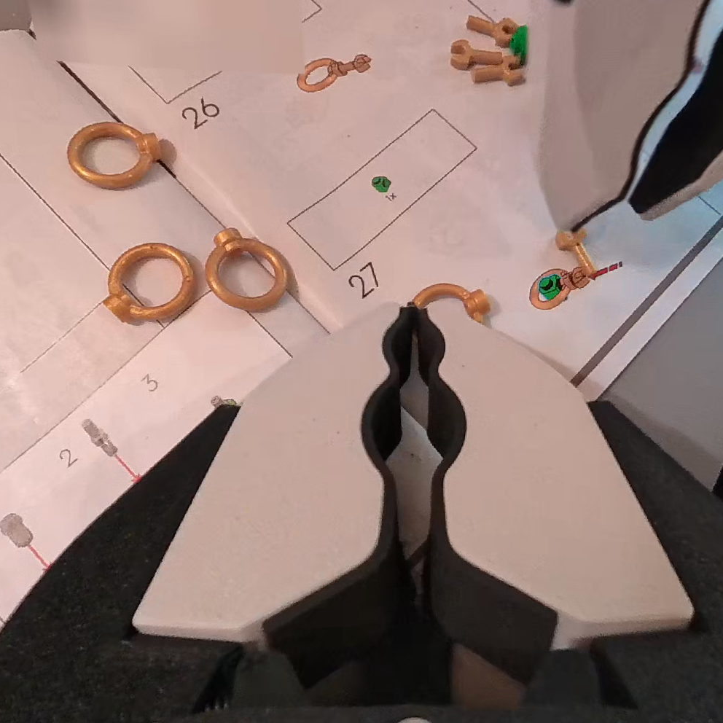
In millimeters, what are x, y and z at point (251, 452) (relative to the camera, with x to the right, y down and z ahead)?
(-16, 13, 89)

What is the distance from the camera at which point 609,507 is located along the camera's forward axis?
0.074m

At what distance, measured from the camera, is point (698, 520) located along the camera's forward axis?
0.072 m

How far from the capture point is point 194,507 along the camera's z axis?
0.081 m

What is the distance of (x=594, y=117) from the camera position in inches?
3.94

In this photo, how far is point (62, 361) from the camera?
0.143 meters

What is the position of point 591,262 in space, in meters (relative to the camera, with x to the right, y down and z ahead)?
(0.061, -0.026, 0.149)

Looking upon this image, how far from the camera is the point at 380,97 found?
0.532ft

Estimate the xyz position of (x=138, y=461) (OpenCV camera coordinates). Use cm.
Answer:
(-4.9, 2.2, 13.8)

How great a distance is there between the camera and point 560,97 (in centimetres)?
10.0

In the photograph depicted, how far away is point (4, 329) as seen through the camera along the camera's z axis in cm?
14.5

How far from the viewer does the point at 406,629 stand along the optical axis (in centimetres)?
12.8
